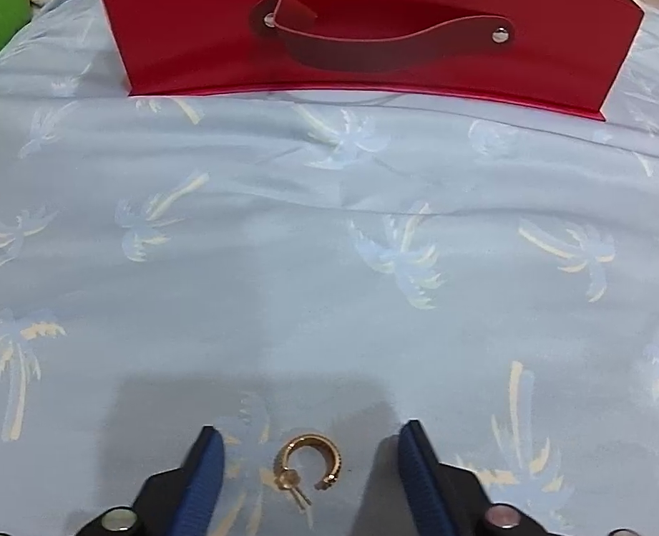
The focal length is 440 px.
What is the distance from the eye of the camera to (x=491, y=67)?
9.44 inches

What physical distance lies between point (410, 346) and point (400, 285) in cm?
2.5

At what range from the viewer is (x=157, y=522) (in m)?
0.071

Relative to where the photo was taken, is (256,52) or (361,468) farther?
(256,52)

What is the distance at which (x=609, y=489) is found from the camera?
0.110 metres

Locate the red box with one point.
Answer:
[373, 39]

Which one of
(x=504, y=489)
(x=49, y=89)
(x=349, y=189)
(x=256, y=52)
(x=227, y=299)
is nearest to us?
(x=504, y=489)

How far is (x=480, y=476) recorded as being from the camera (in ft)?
0.377

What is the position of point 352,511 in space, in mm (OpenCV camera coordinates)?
(7, 67, 109)

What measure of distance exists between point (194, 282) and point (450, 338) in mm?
94

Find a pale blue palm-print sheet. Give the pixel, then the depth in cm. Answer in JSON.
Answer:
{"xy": [380, 297], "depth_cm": 15.5}

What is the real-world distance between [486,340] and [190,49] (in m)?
0.220

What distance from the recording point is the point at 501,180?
0.647 feet

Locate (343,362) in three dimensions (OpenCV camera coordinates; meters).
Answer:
(0.005, 0.030, 0.139)

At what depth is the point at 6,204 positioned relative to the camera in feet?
0.620

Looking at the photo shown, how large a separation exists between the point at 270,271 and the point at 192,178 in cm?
6.8

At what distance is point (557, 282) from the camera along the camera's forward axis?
162 mm

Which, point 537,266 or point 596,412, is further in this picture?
point 537,266

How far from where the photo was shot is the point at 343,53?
20.1 centimetres
